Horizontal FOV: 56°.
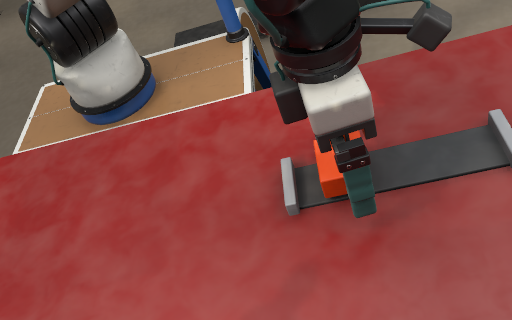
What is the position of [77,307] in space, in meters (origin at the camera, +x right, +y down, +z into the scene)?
(-0.183, 0.151, 0.495)

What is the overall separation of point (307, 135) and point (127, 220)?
0.753 ft

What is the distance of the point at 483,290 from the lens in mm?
389

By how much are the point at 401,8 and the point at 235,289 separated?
2213 mm

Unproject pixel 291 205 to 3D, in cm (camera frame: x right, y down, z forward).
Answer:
(3.5, 4.5, 48.1)

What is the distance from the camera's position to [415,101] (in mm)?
547

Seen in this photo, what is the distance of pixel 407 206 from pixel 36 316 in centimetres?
39.3

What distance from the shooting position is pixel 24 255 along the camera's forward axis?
0.567 m

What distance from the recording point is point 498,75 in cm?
53.7

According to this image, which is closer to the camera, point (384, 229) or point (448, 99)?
point (384, 229)

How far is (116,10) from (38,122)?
2.470 metres

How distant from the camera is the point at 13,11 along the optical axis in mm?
3831

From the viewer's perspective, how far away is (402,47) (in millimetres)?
2163

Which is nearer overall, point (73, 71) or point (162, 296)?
point (162, 296)

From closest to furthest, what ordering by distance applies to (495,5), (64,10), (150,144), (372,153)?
(372,153), (150,144), (64,10), (495,5)

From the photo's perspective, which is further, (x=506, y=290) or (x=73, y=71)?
(x=73, y=71)

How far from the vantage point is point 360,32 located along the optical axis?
356 mm

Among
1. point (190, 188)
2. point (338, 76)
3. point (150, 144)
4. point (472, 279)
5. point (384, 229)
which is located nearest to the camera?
point (338, 76)

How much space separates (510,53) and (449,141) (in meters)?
0.153

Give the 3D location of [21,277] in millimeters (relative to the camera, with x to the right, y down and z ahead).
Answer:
(-264, 132, 545)

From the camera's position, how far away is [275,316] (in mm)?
426

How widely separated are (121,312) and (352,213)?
0.810 feet

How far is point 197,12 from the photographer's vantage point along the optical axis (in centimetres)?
293.5
